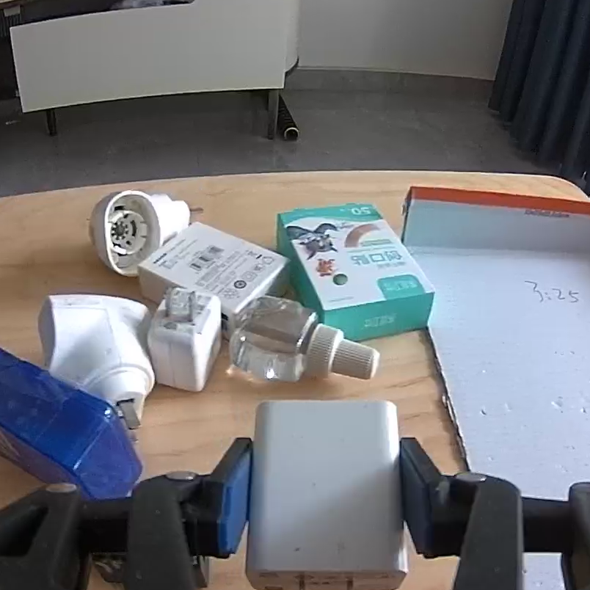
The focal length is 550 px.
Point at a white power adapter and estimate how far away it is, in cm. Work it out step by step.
Location: (187, 321)
Edges: (174, 387), (193, 290)
Apparent size = sqrt((193 - 174)^2 + (387 - 290)^2) = 99 px
Actual size ≈ 5.2 cm
Distance from the camera = focal length * actual size / apparent size = 550 * 5.2 / 99 = 28.9 cm
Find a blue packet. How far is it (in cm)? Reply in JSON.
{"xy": [61, 434], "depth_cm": 19.7}
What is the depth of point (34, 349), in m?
0.307
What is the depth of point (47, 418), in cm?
20.0
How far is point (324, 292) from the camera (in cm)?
31.0
